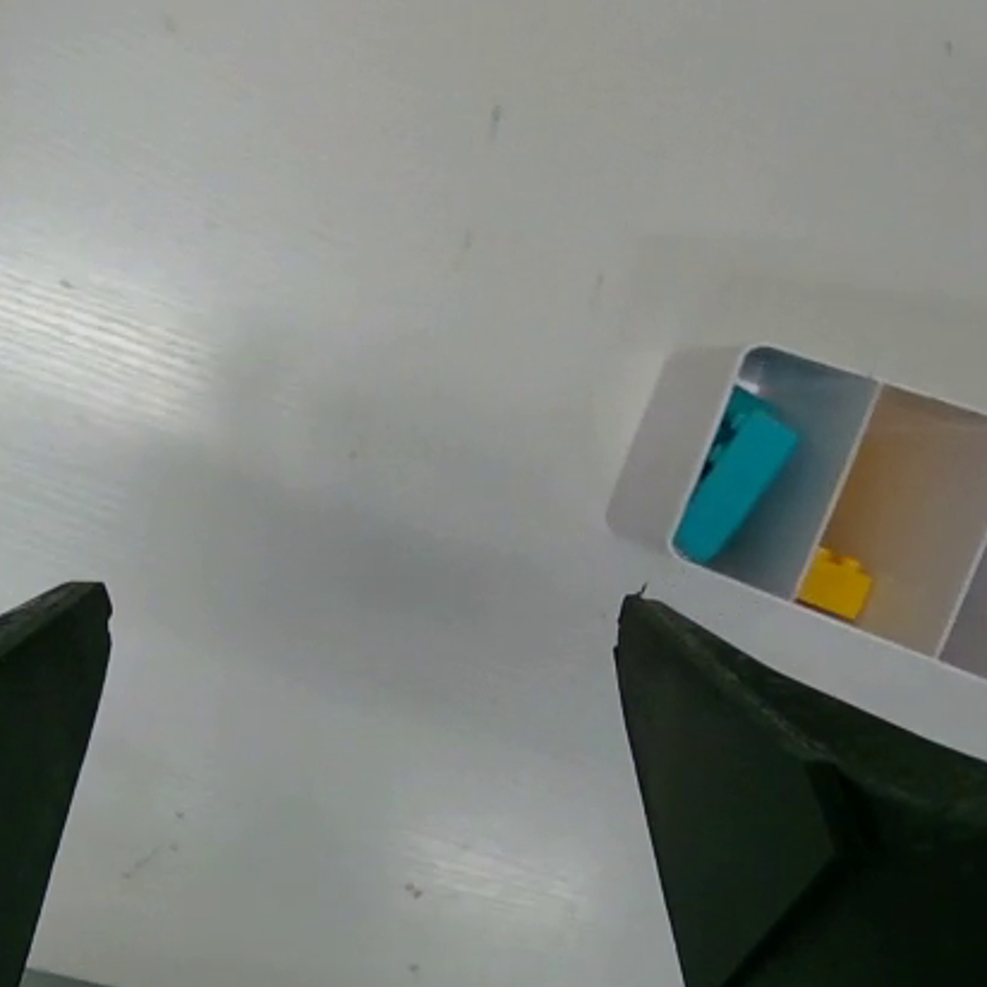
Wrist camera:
**The yellow lego at (834, 588) sideways from the fingers: how far? Use a full sentence.**
The lateral shift required before the jaws line up with the yellow lego at (834, 588) is 18.9 cm to the right.

**What's the forward offset of the light blue lego at (755, 439) from the fingertips along the tool axis? Use a full sentence.**
Looking down the gripper's axis, the fingertips are behind the light blue lego at (755, 439) by 17.2 cm.

**How far should you strafe to line up with the light blue lego at (755, 439)? Use a full sentence.**
Measured sideways from the fingers, the position of the light blue lego at (755, 439) is 14.5 cm to the right.

**How far ahead of your fingertips is the yellow lego at (834, 588), counting only the way the gripper faces? Use a full sentence.**
The fingertips would draw level with the yellow lego at (834, 588) after a forward move of 14.3 cm.

